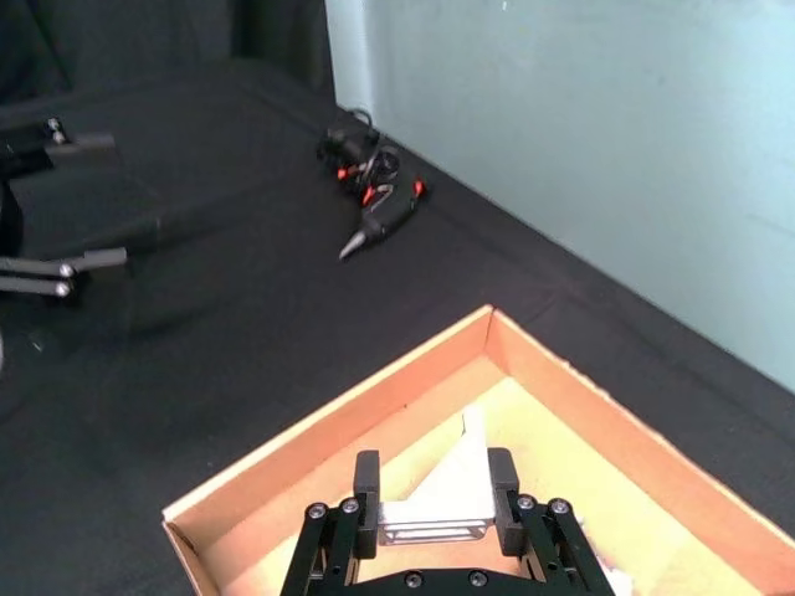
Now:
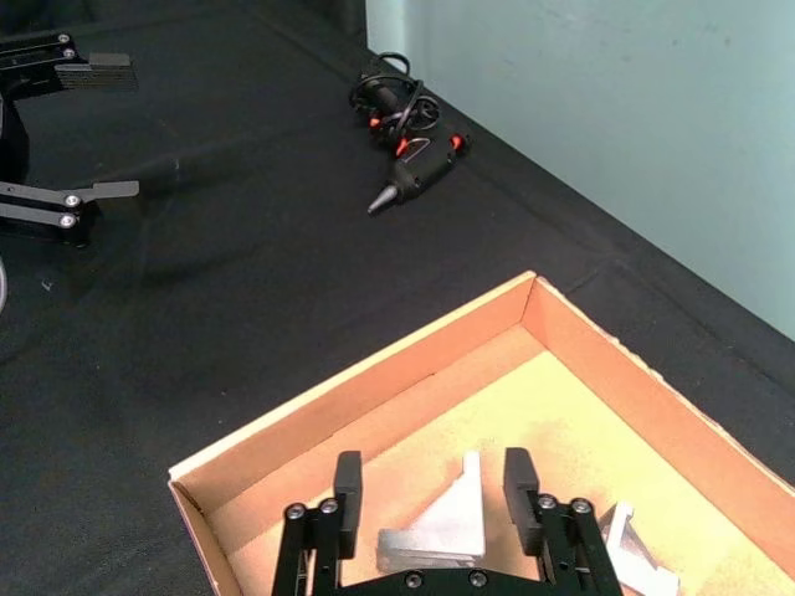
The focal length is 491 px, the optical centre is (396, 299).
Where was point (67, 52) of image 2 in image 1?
[57, 137]
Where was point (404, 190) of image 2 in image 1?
[371, 236]
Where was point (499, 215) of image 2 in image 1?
[461, 253]
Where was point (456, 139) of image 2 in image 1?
[418, 185]
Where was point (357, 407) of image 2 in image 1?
[335, 442]
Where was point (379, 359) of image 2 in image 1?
[352, 396]
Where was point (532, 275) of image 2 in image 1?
[489, 308]
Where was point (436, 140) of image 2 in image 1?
[399, 187]
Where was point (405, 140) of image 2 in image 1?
[371, 189]
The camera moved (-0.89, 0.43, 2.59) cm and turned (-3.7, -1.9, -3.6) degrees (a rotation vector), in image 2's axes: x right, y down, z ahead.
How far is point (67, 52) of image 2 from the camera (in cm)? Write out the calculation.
Same point in image 1: (57, 137)
Lens distortion: small
Corrected for the turn = (57, 137) rotated by (3.7, 1.9, 3.6) degrees = (84, 84)
Disparity in y = 84 - 52 = 32 px
Pixels from centre = 84 - 299 = -215 px
Depth = (focal length * move down - pixels from centre * move ahead) / disparity = (491 * 0.43 - (-215) * 2.59) / 32 = (211.13 - (-556.85)) / 32 = 767.98 / 32 = 24.0 cm
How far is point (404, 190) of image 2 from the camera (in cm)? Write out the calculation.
Same point in image 1: (371, 236)
Lens distortion: small
Corrected for the turn = (371, 236) rotated by (3.7, 1.9, 3.6) degrees = (392, 203)
Disparity in y = 203 - 190 = 13 px
Pixels from centre = 203 - 299 = -96 px
Depth = (focal length * move down - pixels from centre * move ahead) / disparity = (491 * 0.43 - (-96) * 2.59) / 13 = (211.13 - (-248.64)) / 13 = 459.77 / 13 = 35.4 cm
